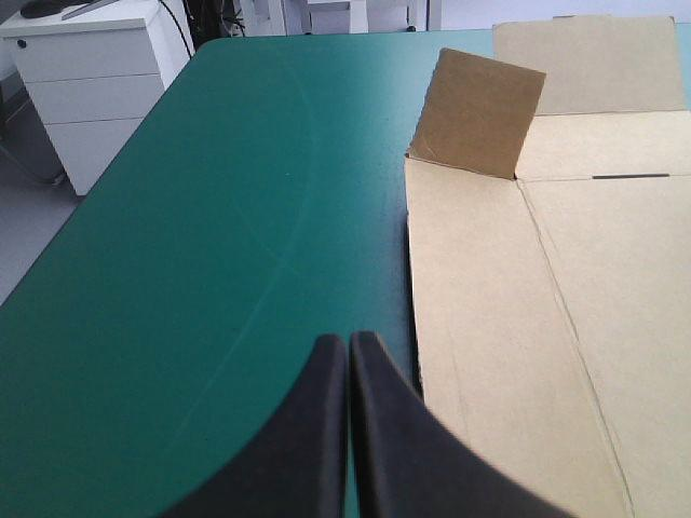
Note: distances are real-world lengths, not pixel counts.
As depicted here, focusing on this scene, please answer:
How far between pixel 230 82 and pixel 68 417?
1.428 feet

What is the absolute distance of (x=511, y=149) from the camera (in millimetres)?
432

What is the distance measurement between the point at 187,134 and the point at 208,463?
357 millimetres

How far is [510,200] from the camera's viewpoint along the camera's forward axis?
1.409 ft

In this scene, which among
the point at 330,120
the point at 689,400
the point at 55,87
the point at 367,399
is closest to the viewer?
the point at 367,399

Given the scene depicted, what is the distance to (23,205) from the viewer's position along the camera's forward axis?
75.60 inches

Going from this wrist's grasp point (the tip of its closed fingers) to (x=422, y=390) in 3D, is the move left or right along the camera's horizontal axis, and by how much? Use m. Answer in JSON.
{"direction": "right", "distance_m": 0.044}

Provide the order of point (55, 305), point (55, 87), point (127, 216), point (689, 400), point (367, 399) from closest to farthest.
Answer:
point (367, 399) < point (689, 400) < point (55, 305) < point (127, 216) < point (55, 87)

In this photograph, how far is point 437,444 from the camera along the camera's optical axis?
2.93 inches

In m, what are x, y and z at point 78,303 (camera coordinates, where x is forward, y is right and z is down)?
(0.372, -0.182, 0.050)

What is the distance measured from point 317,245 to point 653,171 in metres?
0.29

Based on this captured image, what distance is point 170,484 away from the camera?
272mm

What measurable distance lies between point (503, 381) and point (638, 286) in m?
0.12

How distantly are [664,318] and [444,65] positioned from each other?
23.0 centimetres

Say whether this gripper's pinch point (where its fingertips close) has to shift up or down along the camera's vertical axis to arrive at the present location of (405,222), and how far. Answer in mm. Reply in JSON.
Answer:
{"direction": "up", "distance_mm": 39}

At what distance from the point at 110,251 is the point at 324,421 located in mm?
374

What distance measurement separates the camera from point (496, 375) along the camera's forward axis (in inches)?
12.01

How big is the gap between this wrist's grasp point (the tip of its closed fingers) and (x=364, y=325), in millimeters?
223

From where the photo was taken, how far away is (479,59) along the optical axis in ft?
1.33

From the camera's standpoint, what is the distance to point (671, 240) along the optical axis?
0.38 meters

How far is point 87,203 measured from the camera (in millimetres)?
462

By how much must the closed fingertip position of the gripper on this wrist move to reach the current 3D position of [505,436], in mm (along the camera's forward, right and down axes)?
(158, 83, 74)

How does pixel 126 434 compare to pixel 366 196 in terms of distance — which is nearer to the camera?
pixel 126 434

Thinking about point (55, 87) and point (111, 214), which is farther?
point (55, 87)

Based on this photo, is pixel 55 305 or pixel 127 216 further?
pixel 127 216

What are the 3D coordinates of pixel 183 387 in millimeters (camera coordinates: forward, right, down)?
(315, -93, 91)

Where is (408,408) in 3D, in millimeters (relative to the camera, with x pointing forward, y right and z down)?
(84, 11, 28)
